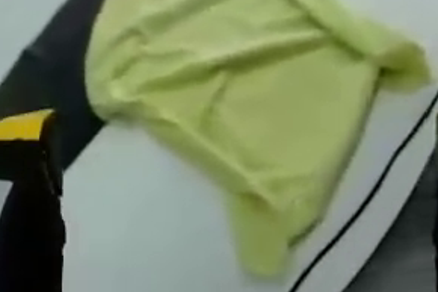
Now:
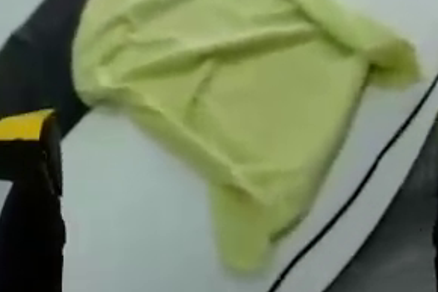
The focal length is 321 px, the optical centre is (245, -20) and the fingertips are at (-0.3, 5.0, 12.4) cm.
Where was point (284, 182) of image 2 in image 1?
[298, 187]
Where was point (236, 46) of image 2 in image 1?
[248, 55]
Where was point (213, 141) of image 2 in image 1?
[228, 149]
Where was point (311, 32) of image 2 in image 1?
[322, 38]
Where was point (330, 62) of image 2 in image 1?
[340, 68]
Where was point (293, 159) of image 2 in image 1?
[307, 165]
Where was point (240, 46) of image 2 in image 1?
[253, 54]
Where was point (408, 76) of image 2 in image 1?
[418, 78]
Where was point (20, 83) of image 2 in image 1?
[34, 99]
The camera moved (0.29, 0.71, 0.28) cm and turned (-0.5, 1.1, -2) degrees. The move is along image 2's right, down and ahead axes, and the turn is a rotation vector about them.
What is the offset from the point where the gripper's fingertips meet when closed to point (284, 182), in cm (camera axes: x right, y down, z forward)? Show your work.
In image 1: (298, 187)
Lens distortion: too large to triangulate
Estimated depth ≈ 20.6 cm
Right of the camera ≈ 3.0 cm
Down from the camera ≈ 15.2 cm
Offset = (right, down, depth) - fingertips = (3.0, 15.2, 20.6) - (-0.3, 5.0, 12.4) = (3.3, 10.2, 8.2) cm
Between the fingers? no
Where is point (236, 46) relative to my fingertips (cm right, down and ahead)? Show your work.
In image 1: (248, 55)
Lens distortion: small
With the camera's turn undone = (248, 55) rotated by (0.5, -1.1, 2) degrees = (239, 52)
Shift in y = 52 - 46 = 6 px, too small to triangulate
Estimated depth ≈ 30.9 cm
Right of the camera = (x - centre x) * depth / focal length = (236 - 245) * 30.9 / 321 = -0.9 cm
Down from the camera = (y - centre y) * depth / focal length = (46 - (-20)) * 30.9 / 321 = 6.4 cm
Offset = (right, down, depth) - fingertips = (-0.9, 6.4, 30.9) - (-0.3, 5.0, 12.4) = (-0.6, 1.4, 18.5) cm
Between the fingers? no
